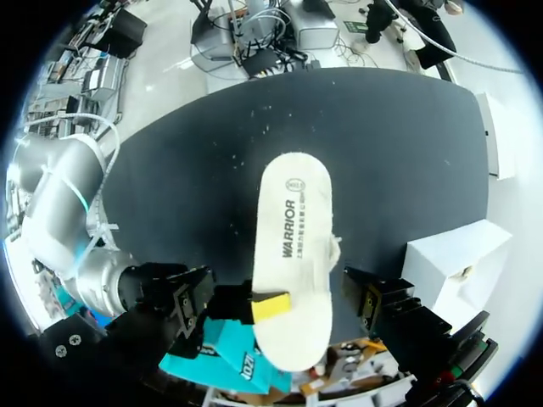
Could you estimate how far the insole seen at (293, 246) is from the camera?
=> 6.1 inches
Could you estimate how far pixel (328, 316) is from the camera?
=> 6.0 inches
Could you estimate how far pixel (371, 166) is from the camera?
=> 11.0 inches
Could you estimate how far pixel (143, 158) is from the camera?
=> 12.3 inches
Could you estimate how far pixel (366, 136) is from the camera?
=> 10.5 inches
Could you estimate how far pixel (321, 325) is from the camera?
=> 6.0 inches
